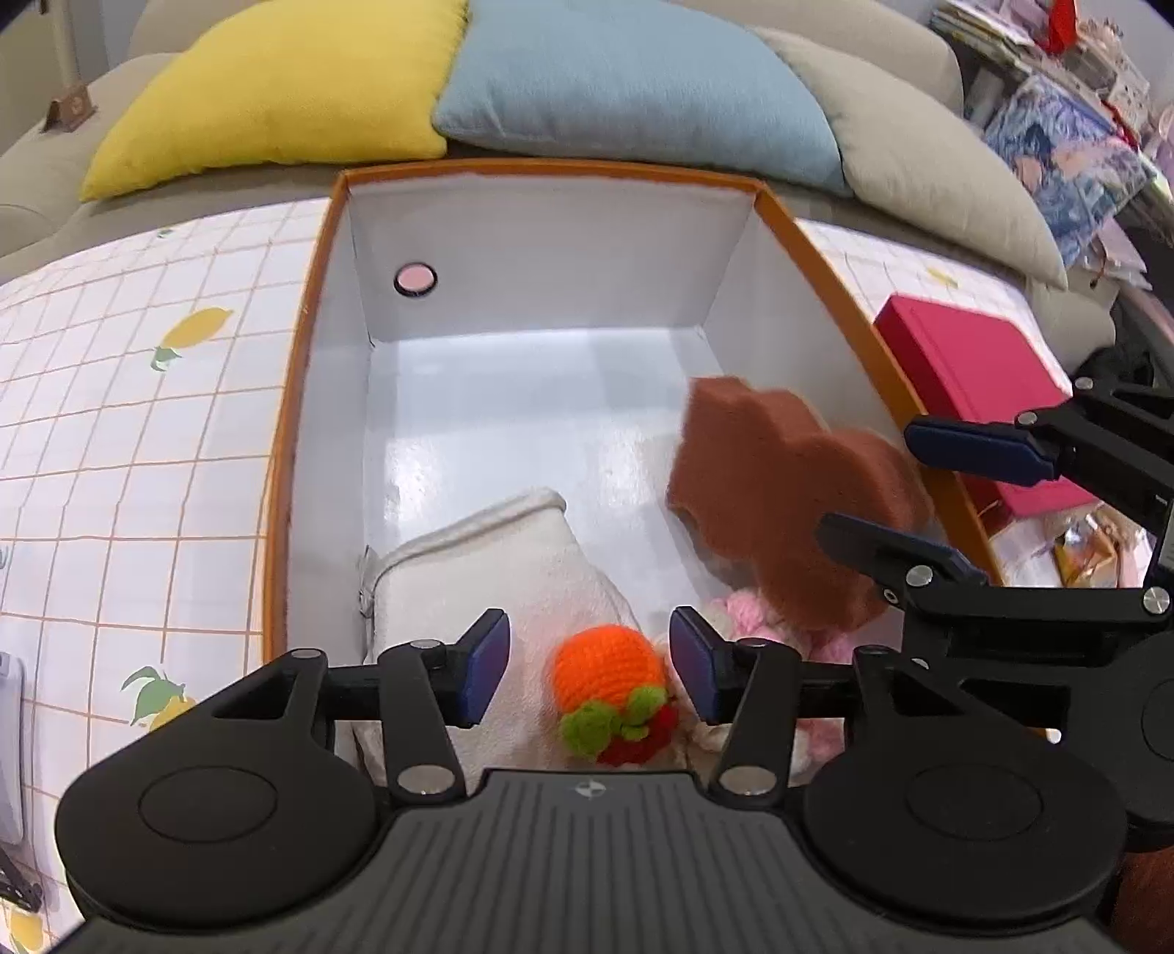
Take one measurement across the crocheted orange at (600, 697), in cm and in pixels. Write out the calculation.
True size ≈ 4.0 cm
Endpoints: (553, 706), (669, 685)
Size in the image = √((669 - 553)² + (706 - 685)²) = 118 px
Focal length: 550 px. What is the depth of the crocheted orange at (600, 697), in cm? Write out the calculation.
Distance = focal length × true size / size in the image = 550 × 4.0 / 118 = 18.6 cm
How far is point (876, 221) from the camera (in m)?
0.510
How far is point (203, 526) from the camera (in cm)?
22.5
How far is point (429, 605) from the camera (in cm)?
19.9
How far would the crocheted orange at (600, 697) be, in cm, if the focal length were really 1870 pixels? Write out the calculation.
Distance = focal length × true size / size in the image = 1870 × 4.0 / 118 = 63.4 cm
